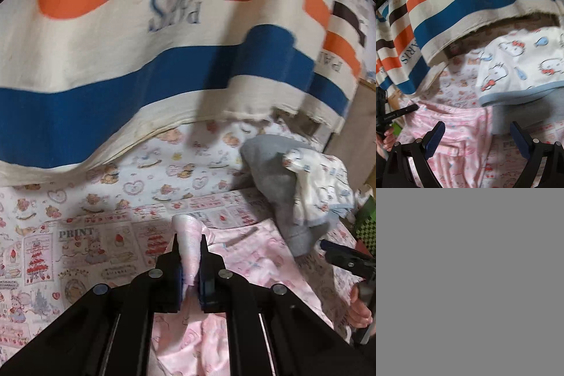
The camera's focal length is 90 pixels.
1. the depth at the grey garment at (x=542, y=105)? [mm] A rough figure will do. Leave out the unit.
102
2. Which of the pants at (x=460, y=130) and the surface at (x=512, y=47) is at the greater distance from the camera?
pants at (x=460, y=130)
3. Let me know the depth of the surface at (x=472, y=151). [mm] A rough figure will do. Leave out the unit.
143
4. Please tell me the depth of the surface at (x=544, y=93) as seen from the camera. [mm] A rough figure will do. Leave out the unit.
102
